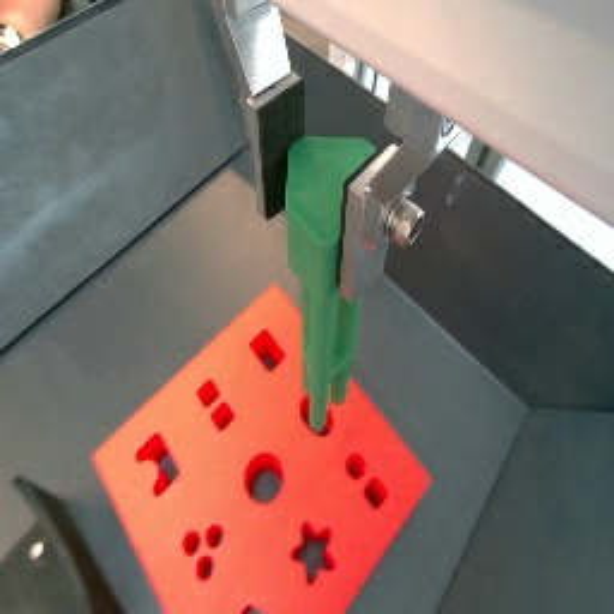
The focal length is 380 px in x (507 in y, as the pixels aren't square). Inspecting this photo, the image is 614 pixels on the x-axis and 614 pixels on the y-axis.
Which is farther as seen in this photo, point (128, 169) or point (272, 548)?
point (128, 169)

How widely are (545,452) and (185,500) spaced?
1.197 ft

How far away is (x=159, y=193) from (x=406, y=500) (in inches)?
17.15

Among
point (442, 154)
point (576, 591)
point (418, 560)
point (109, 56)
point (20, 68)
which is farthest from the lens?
point (109, 56)

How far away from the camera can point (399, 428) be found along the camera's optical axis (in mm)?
425

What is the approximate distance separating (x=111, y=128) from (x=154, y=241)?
124 mm

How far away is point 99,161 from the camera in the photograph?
0.491m

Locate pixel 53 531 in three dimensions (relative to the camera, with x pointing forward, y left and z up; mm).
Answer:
(319, 212, -145)

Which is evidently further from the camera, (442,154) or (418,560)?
(442,154)

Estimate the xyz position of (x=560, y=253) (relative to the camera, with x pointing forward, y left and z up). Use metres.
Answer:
(0.358, -0.251, 0.039)

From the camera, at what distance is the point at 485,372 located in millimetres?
455

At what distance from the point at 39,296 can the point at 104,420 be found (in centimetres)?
15.4

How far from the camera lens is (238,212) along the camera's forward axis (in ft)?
1.796

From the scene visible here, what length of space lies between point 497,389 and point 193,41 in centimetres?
54.9

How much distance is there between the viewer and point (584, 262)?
1.138ft

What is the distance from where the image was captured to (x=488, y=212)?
0.391 metres

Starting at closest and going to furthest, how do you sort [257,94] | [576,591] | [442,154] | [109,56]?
[257,94], [576,591], [442,154], [109,56]

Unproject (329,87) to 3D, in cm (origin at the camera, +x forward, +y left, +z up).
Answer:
(46.1, -3.7, 20.4)

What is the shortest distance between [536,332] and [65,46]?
61.7cm

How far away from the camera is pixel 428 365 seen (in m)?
0.456

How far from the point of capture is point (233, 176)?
57.6cm

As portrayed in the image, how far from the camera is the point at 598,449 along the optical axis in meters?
0.357

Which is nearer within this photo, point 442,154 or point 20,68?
point 442,154
